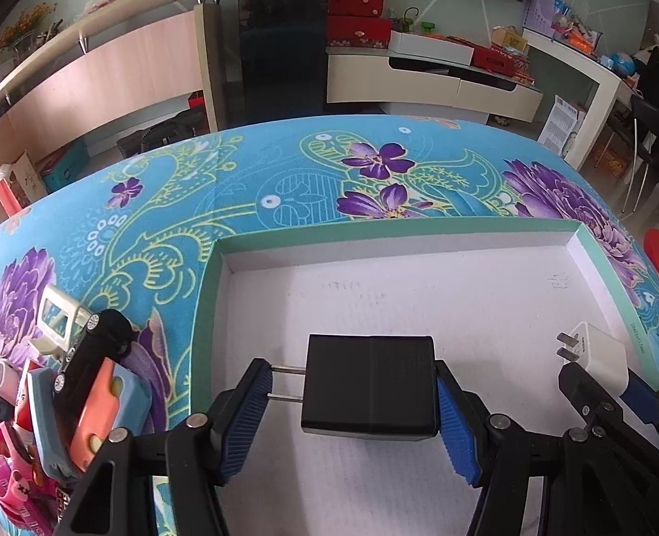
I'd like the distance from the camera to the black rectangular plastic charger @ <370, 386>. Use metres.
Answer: 0.099
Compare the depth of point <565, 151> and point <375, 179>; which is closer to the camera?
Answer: point <375, 179>
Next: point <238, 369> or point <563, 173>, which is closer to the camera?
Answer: point <238, 369>
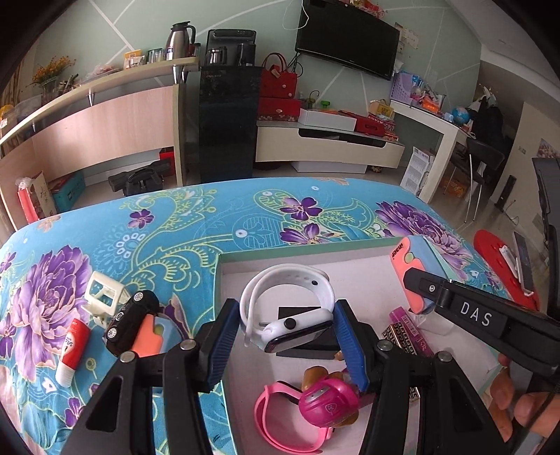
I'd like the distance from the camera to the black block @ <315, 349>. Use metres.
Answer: 0.151
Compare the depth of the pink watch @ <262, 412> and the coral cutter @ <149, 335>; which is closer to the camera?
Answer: pink watch
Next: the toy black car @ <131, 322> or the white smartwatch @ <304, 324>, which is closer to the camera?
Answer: white smartwatch
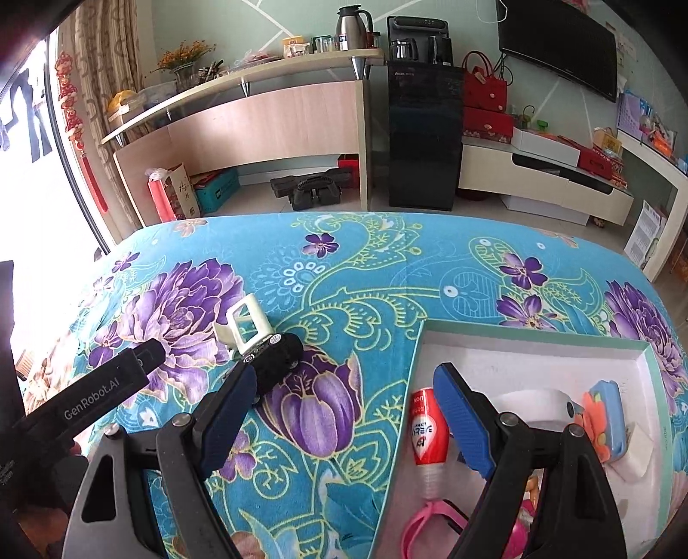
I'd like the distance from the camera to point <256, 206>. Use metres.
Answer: 1.337
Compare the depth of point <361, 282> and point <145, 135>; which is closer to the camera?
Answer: point <361, 282>
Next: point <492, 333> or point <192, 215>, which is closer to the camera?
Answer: point <492, 333>
